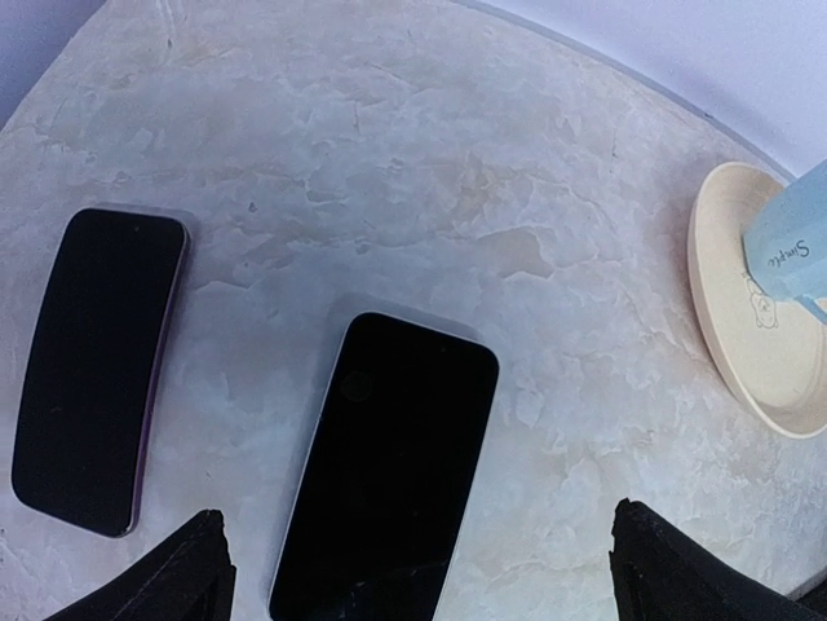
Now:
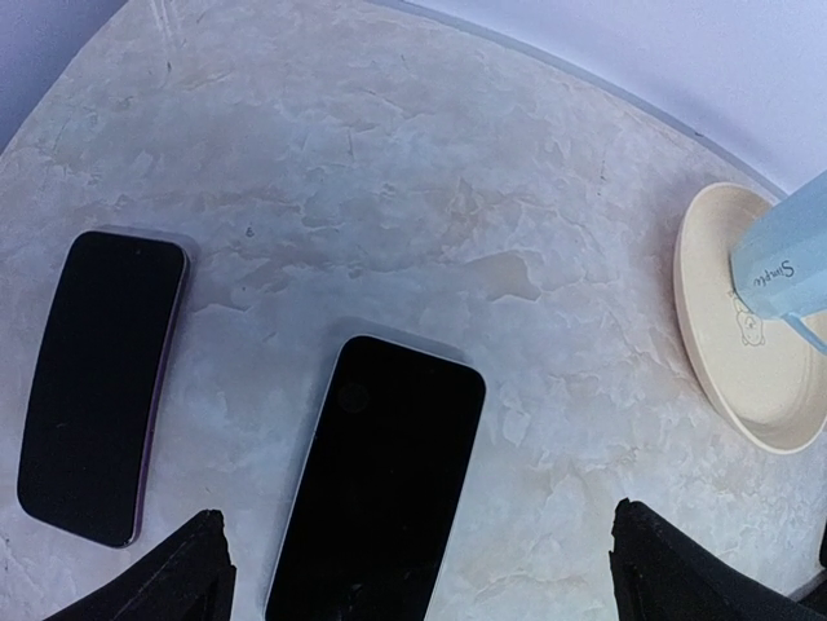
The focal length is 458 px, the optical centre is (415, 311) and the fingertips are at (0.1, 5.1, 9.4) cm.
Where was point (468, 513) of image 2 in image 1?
[480, 498]
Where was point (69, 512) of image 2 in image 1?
[64, 501]
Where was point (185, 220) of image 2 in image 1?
[185, 196]
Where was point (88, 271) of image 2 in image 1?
[85, 249]
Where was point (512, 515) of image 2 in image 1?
[526, 500]
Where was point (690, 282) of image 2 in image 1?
[705, 262]
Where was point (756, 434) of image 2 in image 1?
[773, 418]
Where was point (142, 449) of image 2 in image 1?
[140, 433]
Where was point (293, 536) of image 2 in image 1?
[297, 526]
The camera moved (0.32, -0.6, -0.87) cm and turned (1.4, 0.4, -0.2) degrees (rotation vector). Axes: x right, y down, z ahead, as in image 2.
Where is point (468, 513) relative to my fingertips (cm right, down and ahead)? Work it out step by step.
Same point in image 1: (480, 498)
Lens distortion: small
Without the rotation = (480, 498) rotated by (-1.4, -0.4, 0.2) degrees = (477, 511)
Shift in x = 477 − 468 = 9 px, too small to triangulate
Estimated depth ≈ 20.0 cm
Right of the camera ≈ 2.5 cm
Down from the camera ≈ 9.5 cm
Offset = (right, down, depth) − fingertips = (2.5, 9.5, 20.0) − (0.1, 5.1, 9.4) = (2.4, 4.4, 10.6) cm
Between the fingers? no
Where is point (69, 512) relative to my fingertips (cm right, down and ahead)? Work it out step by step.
Same point in image 1: (64, 501)
Lens distortion: too large to triangulate
Estimated depth ≈ 15.2 cm
Right of the camera ≈ -15.8 cm
Down from the camera ≈ 9.2 cm
Offset = (right, down, depth) − fingertips = (-15.8, 9.2, 15.2) − (0.1, 5.1, 9.4) = (-15.9, 4.1, 5.8) cm
Between the fingers? no
